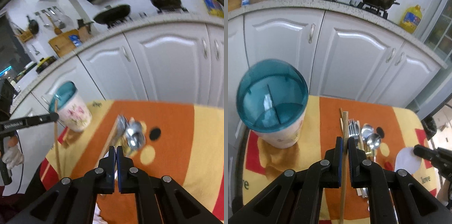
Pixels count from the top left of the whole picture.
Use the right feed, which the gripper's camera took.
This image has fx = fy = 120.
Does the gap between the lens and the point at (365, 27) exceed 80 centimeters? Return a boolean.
false
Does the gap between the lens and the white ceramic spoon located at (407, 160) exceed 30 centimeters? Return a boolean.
false
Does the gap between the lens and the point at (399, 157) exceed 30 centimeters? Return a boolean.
false
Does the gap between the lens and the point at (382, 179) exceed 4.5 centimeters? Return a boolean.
true
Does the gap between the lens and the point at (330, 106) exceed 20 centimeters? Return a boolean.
true
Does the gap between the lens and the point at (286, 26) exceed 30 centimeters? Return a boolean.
true
